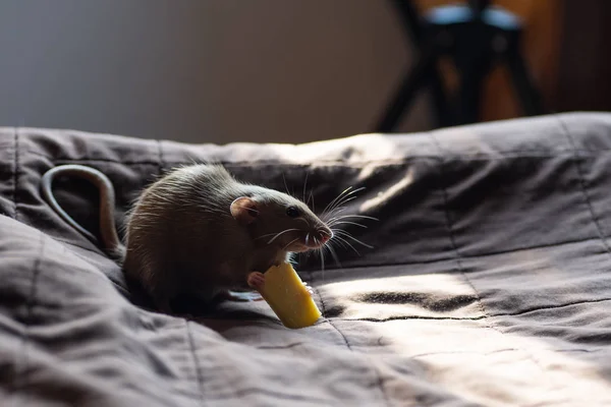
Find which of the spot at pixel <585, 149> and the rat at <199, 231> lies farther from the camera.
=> the spot at pixel <585, 149>
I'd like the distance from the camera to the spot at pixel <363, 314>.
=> approx. 72.6cm
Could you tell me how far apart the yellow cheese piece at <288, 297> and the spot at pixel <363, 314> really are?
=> approx. 5.0cm
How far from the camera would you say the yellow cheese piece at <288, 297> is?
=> approx. 71.0cm
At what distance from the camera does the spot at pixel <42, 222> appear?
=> approx. 75.5cm
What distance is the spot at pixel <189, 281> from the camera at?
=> approx. 73.4cm
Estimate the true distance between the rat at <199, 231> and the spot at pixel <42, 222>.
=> approx. 10.6cm
